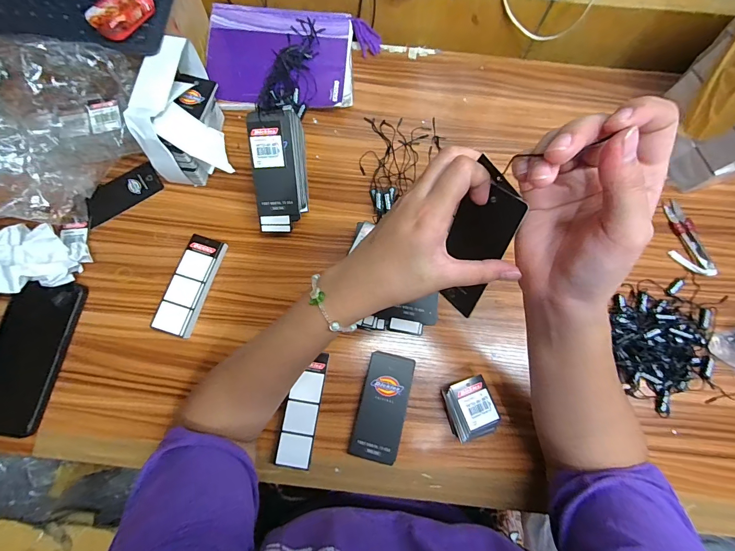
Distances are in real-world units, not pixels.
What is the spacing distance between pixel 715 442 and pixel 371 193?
50.2 centimetres

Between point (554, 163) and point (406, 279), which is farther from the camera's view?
point (406, 279)

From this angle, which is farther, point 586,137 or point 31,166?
point 31,166

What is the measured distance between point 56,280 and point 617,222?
521 mm

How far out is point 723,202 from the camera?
1.525ft

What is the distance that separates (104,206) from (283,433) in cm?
36.8

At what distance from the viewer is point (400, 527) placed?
0.977 feet

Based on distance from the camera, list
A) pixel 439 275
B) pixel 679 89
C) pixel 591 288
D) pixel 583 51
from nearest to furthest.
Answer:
pixel 591 288
pixel 439 275
pixel 679 89
pixel 583 51

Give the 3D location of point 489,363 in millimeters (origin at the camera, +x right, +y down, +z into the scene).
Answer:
(146, 106, 403)

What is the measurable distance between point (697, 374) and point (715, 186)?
275mm

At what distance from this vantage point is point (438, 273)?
0.768ft

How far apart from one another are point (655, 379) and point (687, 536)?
0.20 metres

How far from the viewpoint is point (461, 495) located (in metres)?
0.37

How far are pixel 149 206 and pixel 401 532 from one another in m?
0.47

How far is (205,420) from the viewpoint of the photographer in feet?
0.93

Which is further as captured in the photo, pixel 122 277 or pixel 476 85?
pixel 476 85

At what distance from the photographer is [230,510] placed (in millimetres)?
241

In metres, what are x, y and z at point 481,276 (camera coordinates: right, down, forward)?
(0.079, 0.001, 0.233)

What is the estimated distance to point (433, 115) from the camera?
487mm

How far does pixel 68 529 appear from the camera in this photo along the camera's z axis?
1.146 feet

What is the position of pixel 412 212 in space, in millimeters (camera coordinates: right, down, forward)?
(30, -43, 226)

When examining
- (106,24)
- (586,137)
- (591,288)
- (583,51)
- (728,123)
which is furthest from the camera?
(583,51)

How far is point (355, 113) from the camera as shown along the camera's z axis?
486 millimetres
